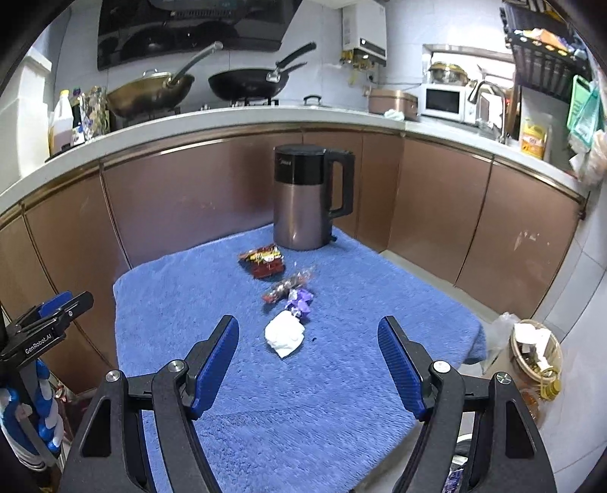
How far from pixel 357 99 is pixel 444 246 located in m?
1.143

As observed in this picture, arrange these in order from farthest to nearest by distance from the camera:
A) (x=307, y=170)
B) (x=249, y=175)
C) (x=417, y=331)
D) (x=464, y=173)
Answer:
(x=464, y=173)
(x=249, y=175)
(x=307, y=170)
(x=417, y=331)

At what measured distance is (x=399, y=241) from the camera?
1.186 m

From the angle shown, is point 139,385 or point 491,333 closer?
point 139,385

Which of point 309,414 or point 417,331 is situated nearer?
point 309,414

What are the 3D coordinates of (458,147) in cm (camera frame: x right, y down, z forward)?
(62.9, -46.6, 75.2)

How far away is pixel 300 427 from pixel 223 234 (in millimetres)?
526

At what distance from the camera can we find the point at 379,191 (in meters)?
1.000

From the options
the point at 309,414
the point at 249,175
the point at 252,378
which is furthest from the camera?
the point at 249,175

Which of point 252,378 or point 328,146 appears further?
point 328,146

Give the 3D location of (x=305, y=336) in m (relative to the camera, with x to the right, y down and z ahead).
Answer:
(-0.004, 0.120, 0.349)

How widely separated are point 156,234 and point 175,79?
452mm

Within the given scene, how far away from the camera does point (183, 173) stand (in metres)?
0.471

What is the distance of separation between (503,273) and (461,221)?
1.015 ft

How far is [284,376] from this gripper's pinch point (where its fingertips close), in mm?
203

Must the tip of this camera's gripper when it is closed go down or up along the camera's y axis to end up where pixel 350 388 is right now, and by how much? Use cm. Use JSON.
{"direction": "down", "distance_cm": 13.3}

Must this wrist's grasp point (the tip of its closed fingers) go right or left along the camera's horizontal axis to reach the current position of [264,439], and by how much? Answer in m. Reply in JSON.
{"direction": "left", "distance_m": 0.052}

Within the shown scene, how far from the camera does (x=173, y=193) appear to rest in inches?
18.82

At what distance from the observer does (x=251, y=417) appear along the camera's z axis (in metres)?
0.232

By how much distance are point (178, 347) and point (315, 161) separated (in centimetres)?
43.6

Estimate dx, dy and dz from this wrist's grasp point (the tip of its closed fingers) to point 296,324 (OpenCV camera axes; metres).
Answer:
(-0.018, 0.061, 0.205)

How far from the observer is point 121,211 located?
1.329 ft

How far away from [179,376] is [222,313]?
33.9cm

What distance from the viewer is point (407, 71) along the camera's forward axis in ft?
3.719

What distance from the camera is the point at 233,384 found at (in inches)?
10.65

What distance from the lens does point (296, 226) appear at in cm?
53.9

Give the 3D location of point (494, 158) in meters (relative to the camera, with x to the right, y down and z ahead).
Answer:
(0.735, -0.395, 0.642)
